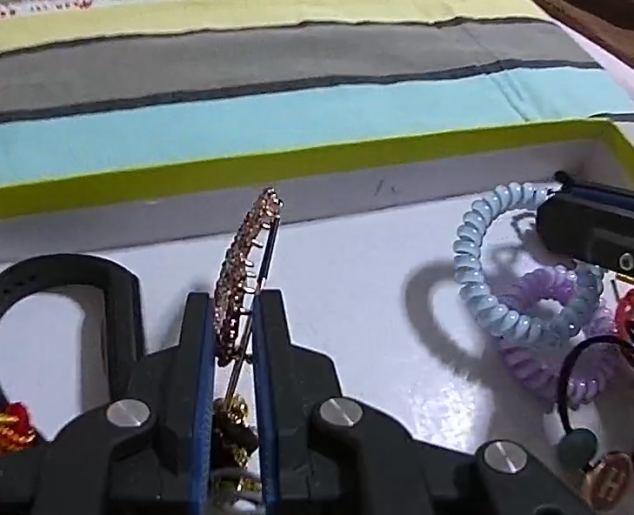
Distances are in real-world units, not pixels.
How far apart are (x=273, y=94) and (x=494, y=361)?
5.79 inches

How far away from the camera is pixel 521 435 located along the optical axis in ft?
0.510

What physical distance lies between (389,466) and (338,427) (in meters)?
0.011

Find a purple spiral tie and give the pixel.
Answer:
[530, 369]

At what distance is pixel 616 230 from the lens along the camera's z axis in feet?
0.467

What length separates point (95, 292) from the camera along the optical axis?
156 millimetres

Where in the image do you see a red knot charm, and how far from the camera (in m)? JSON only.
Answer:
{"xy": [4, 429], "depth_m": 0.114}

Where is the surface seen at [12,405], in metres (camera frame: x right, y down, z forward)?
(-0.075, 0.041, 0.118)

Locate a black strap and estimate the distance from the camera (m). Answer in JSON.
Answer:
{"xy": [56, 294], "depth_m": 0.153}

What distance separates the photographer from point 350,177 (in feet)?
0.598

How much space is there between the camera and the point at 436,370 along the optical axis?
16.5cm

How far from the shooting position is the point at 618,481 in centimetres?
14.0

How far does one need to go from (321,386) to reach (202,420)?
0.022m

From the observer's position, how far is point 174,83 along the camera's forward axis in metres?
0.223

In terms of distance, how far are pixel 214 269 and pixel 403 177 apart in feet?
0.249

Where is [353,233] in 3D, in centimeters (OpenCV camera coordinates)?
(1.3, -0.8, 19.0)

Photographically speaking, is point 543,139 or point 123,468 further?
point 543,139

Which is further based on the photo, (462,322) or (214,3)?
(214,3)

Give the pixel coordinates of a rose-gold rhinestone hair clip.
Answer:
[245,268]

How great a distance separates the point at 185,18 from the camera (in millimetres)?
257

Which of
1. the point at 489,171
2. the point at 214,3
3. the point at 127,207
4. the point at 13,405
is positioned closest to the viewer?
the point at 13,405
